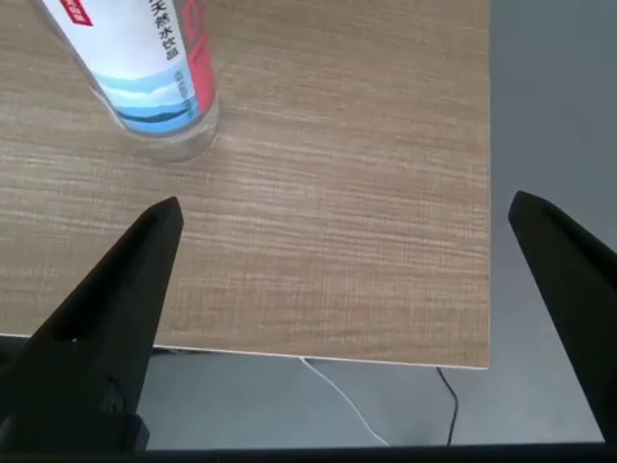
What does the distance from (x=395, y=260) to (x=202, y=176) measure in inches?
5.11

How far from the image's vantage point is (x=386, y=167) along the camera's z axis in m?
0.28

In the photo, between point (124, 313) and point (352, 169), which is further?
point (352, 169)

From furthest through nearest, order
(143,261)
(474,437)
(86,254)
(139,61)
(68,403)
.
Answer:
(474,437) → (86,254) → (139,61) → (143,261) → (68,403)

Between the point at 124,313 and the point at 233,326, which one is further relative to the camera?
the point at 233,326

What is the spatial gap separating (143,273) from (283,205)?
0.17 metres

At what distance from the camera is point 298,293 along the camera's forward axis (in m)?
0.25

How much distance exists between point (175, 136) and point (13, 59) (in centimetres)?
12.6

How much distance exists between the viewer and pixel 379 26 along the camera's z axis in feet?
0.97

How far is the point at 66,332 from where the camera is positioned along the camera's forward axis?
0.08 m

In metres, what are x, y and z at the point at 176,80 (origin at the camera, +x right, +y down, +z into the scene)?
(-0.053, -0.062, 0.171)

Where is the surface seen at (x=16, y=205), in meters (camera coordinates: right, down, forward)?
(-0.165, -0.015, 0.237)

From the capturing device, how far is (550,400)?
104.9cm

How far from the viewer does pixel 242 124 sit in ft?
0.87

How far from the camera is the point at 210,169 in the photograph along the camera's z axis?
0.26 metres

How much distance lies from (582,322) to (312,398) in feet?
3.14

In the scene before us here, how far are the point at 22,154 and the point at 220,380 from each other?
2.651 ft

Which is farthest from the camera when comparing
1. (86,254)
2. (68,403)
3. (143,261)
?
(86,254)

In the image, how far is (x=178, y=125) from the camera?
0.676ft

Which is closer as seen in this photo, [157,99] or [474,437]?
[157,99]

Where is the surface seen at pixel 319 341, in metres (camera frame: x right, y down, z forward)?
(0.007, 0.065, 0.247)

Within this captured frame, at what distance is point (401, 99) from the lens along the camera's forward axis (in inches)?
11.32

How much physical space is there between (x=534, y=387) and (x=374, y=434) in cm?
42.6
